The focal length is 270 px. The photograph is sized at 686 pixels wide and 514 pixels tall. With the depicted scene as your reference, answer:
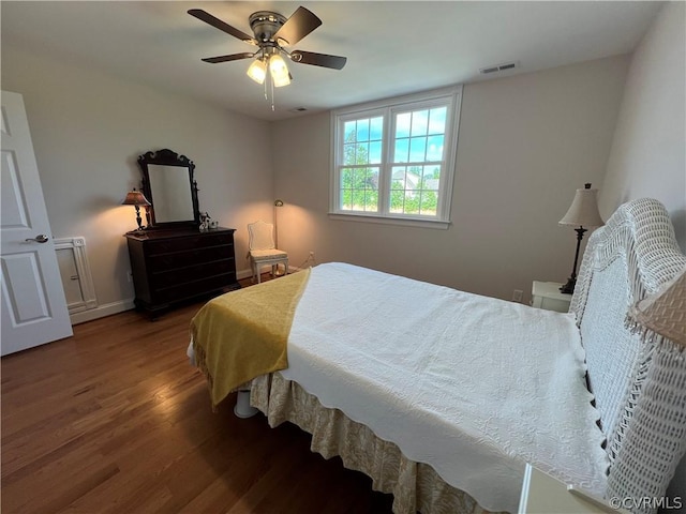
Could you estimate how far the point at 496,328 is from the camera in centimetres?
149

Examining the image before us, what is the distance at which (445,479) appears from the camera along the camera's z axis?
88cm

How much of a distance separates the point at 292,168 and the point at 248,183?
2.26 feet

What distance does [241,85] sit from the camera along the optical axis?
278cm

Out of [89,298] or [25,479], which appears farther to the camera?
[89,298]

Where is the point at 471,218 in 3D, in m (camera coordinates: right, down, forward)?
(1.35, -0.40, 2.89)

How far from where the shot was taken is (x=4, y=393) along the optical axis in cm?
181

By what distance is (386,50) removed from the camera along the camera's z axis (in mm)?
2092

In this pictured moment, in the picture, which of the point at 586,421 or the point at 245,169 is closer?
the point at 586,421

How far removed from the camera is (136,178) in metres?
3.00

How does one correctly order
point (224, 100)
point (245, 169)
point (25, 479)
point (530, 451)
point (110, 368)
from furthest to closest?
point (245, 169), point (224, 100), point (110, 368), point (25, 479), point (530, 451)

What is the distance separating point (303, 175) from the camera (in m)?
4.06

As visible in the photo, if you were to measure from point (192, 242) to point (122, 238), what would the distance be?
0.70 m

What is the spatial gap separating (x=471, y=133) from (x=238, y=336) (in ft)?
9.21

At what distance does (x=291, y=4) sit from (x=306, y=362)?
1976mm

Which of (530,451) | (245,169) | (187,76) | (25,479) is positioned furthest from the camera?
(245,169)

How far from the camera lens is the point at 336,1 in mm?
1561

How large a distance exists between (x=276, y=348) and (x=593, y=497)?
1.15 metres

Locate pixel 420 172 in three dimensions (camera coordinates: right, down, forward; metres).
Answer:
(0.89, -0.97, 3.16)

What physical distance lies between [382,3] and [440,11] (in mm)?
354

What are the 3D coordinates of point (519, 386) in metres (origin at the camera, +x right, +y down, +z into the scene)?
(0.68, 0.50, 1.06)

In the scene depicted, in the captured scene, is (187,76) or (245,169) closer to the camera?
(187,76)

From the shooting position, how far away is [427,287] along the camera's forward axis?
2.08 meters
